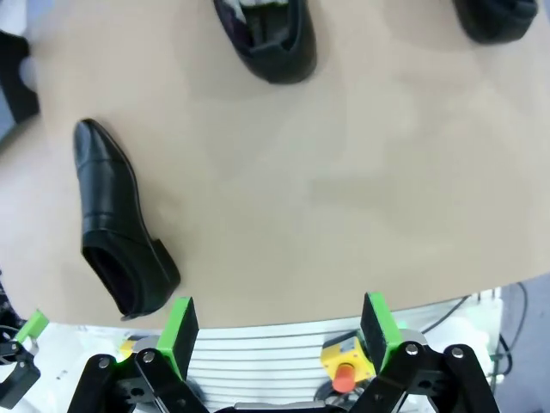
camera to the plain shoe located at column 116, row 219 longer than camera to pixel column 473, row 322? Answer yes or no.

No.

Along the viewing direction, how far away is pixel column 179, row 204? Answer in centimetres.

38

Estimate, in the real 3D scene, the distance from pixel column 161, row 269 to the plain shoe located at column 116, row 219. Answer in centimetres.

8

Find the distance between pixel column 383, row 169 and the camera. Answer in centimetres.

31

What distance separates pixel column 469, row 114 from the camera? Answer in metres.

0.27

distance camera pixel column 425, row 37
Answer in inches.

10

